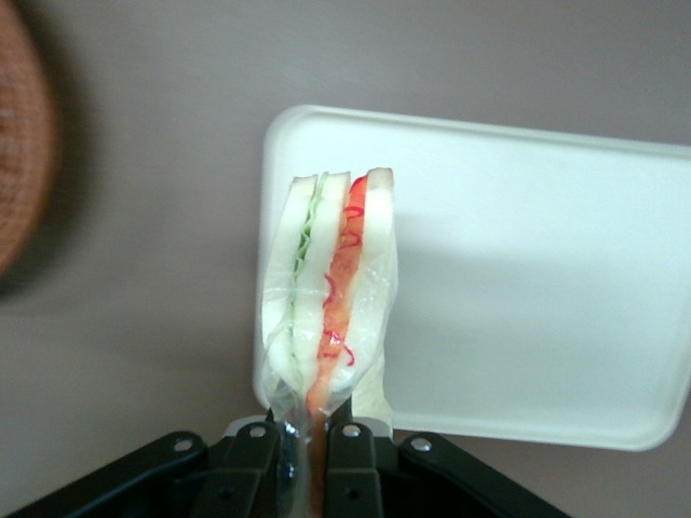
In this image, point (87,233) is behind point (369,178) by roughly 16.0 cm.
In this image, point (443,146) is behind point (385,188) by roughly 14.6 cm.
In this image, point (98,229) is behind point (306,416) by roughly 21.6 cm.
